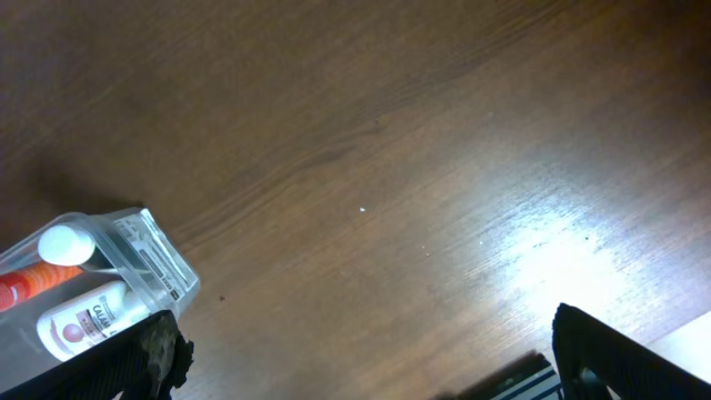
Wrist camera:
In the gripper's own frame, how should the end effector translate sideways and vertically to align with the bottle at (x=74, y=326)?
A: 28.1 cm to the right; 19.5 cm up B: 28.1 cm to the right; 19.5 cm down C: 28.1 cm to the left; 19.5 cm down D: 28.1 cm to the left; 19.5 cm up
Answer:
C: 28.1 cm to the left; 19.5 cm down
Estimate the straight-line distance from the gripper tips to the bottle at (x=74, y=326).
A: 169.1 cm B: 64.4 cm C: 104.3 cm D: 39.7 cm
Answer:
D: 39.7 cm
